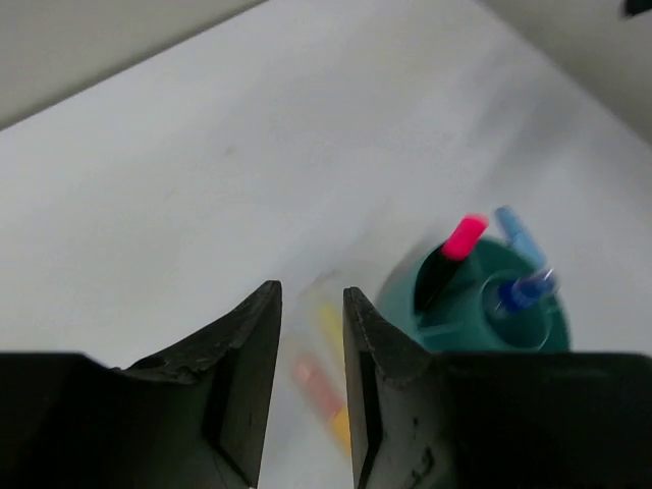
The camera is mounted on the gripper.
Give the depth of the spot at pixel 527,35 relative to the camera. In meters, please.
0.683 m
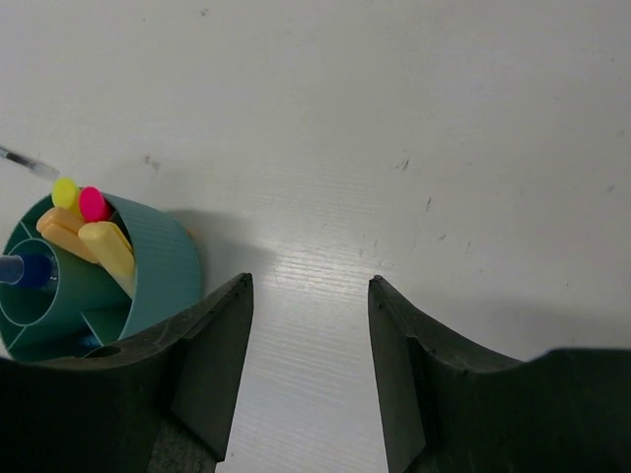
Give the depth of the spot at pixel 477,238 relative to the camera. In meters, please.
0.286 m
